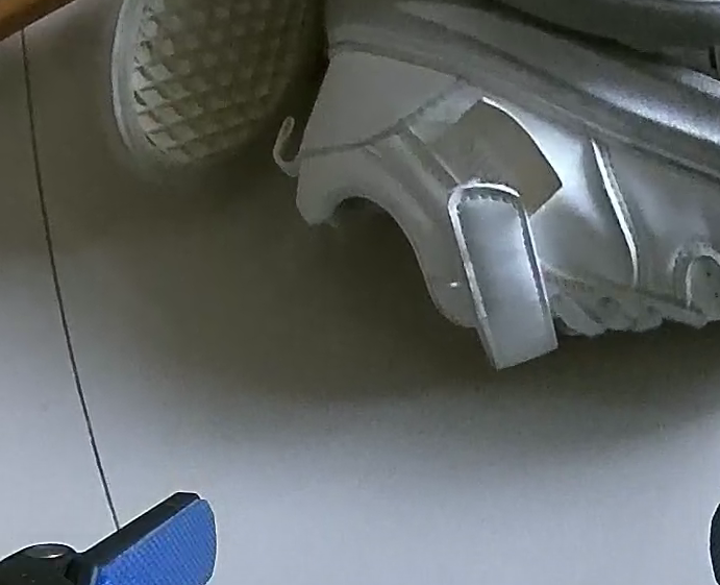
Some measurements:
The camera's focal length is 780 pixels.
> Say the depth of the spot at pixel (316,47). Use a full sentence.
In this image, the depth of the spot at pixel (316,47) is roughly 31.0 centimetres.
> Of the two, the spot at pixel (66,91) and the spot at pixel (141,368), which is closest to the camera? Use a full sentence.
Between the spot at pixel (141,368) and the spot at pixel (66,91), the nearer to the camera turns out to be the spot at pixel (141,368).
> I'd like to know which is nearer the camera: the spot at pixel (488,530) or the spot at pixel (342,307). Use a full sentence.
Measured from the camera, the closer of the spot at pixel (488,530) and the spot at pixel (342,307) is the spot at pixel (488,530).
